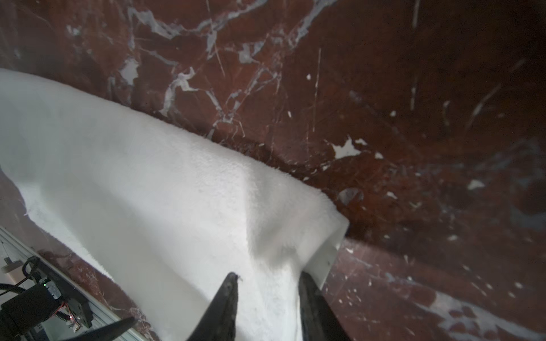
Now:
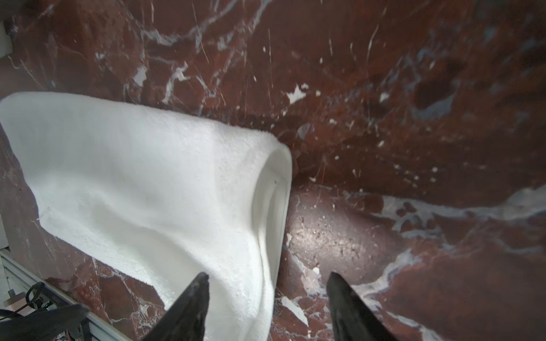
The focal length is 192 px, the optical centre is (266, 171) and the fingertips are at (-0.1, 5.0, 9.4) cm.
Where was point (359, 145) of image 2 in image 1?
[420, 232]
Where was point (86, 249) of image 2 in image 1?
[78, 253]
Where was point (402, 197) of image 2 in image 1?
[462, 299]
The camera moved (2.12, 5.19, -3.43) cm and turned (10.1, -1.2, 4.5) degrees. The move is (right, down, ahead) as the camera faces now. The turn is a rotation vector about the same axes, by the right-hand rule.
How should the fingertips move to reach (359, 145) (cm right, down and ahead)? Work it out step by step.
In image 1: (420, 232)
Lens distortion: small
Without the rotation = (420, 232) rotated by (-10.1, 1.2, -4.5) degrees = (444, 259)
Shift in y = 259 − 145 = 114 px
Pixels from centre = 259 − 171 = 88 px
Depth = (focal length × move down − pixels from centre × move ahead) ÷ shift = (192 × 5.19 − 88 × (-3.43)) ÷ 114 = (996.48 − (-301.84)) ÷ 114 = 1298.32 ÷ 114 = 11.4 cm
Right of the camera = (x − centre x) × depth ÷ focal length = (359 − 266) × 11.4 ÷ 192 = 5.5 cm
Down from the camera = (y − centre y) × depth ÷ focal length = (145 − 171) × 11.4 ÷ 192 = -1.5 cm
From the fingertips = (right, down, depth) − fingertips = (5.5, -1.5, 11.4) − (-0.1, 5.0, 9.4) = (5.6, -6.5, 2.0) cm
Between the fingers? no
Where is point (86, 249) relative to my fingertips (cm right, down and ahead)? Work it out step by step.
In image 1: (78, 253)
Lens distortion: small
Without the rotation = (78, 253) rotated by (-10.1, 1.2, -4.5) degrees = (75, 311)
Shift in y = 311 − 249 = 62 px
Pixels from centre = 311 − 171 = 140 px
Depth = (focal length × move down − pixels from centre × move ahead) ÷ shift = (192 × 5.19 − 140 × (-3.43)) ÷ 62 = (996.48 − (-480.2)) ÷ 62 = 1476.68 ÷ 62 = 23.8 cm
Right of the camera ≈ -22.3 cm
Down from the camera ≈ 9.1 cm
From the fingertips = (right, down, depth) − fingertips = (-22.3, 9.1, 23.8) − (-0.1, 5.0, 9.4) = (-22.2, 4.1, 14.4) cm
Between the fingers? no
